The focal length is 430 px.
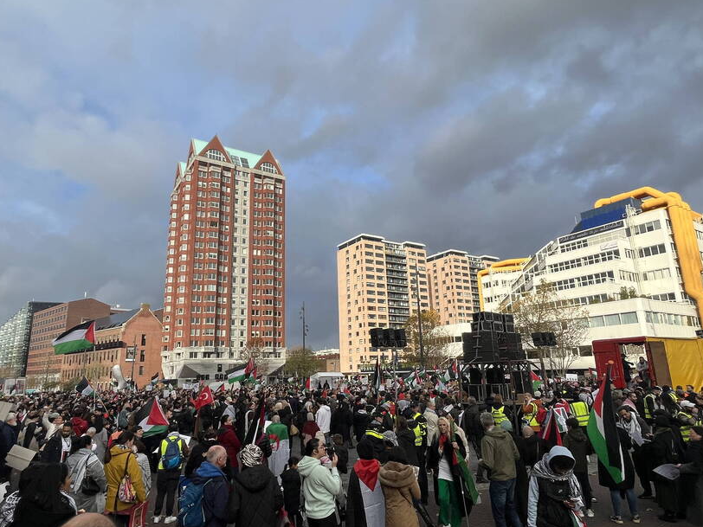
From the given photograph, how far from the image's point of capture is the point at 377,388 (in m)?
17.9

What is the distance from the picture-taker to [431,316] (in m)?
73.8

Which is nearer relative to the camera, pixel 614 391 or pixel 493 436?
pixel 493 436

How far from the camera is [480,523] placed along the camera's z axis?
808cm

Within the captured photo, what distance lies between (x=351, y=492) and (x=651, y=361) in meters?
26.4

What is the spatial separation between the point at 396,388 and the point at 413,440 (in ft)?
49.9

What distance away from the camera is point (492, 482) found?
6.70 meters

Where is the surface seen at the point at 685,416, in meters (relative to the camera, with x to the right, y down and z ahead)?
(6.91, 3.19, 9.16)

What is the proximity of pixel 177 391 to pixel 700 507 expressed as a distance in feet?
104

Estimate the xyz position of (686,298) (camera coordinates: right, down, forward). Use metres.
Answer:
(47.14, 4.99, 62.69)

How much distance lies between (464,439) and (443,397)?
7.64 metres

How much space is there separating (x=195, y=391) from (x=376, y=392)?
54.9 ft

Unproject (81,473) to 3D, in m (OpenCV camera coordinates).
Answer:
(-3.56, 2.79, 5.59)

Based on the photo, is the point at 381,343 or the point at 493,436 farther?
the point at 381,343

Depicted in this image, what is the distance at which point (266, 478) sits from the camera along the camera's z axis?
16.0ft

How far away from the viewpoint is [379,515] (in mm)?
5351

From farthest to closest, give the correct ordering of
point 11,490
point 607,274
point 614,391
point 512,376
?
point 607,274 > point 512,376 > point 614,391 > point 11,490

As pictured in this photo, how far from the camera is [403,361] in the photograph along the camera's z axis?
2866 inches

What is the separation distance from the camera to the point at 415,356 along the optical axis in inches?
2591

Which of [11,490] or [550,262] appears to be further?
[550,262]

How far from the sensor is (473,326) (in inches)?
791

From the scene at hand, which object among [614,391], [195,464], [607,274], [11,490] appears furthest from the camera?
[607,274]

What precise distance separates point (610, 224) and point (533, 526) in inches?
2866
